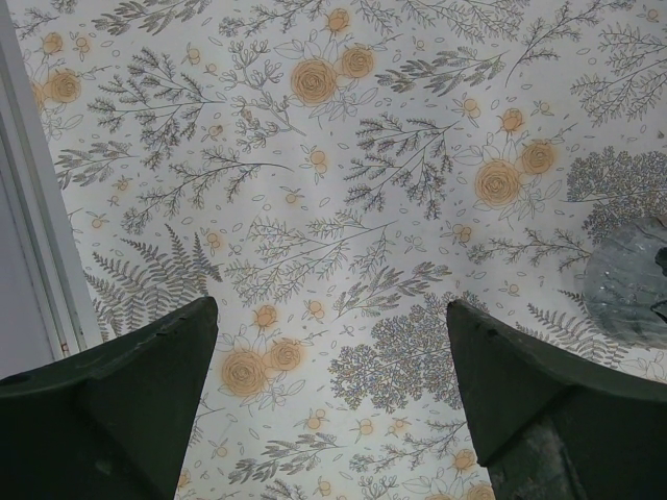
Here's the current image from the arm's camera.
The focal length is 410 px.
Give me the range from the camera to the point at (122, 476). 3.3 inches
depth of the point at (140, 453) 3.6 inches
What's the distance from my viewpoint to the point at (650, 84)? 13.5 inches
